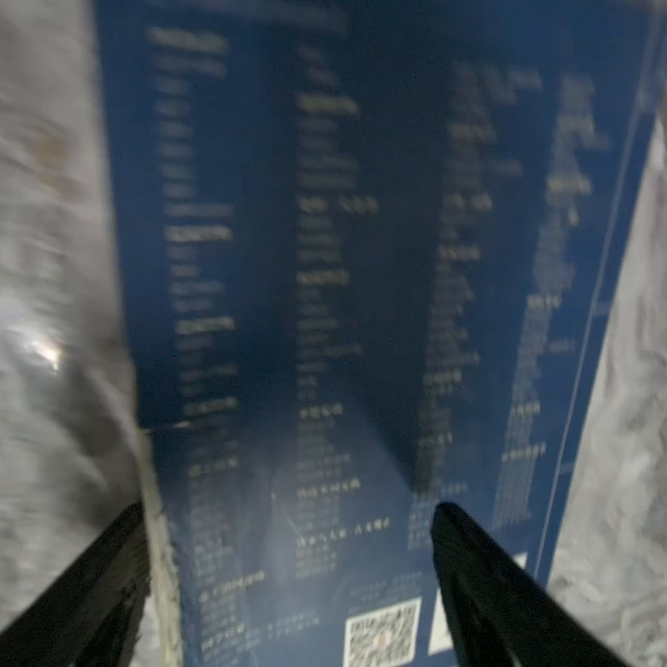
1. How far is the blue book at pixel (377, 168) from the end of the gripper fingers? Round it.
9 centimeters.
